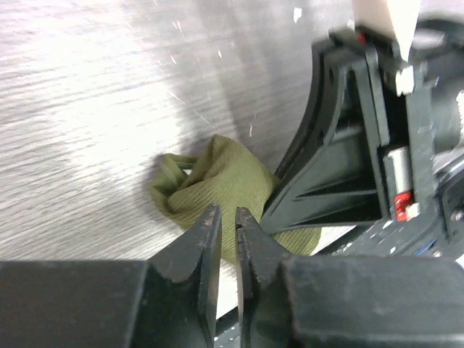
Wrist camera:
Measured along the approach axis, the fingertips are short of the ribbed green fabric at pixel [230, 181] by 2.7cm.
The TCP must translate sideways to align with the ribbed green fabric, by 0.2cm right.
